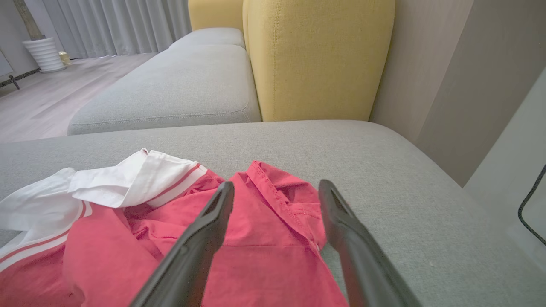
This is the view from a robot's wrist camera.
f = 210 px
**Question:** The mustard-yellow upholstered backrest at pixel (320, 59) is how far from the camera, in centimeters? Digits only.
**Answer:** 48.4

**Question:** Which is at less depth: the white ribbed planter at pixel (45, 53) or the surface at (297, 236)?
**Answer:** surface at (297, 236)

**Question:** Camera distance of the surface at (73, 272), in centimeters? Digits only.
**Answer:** 16.3

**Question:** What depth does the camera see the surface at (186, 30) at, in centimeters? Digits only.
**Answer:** 308.5

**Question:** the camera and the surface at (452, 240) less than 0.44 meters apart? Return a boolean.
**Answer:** True

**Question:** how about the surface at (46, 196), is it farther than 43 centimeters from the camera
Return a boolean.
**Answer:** False

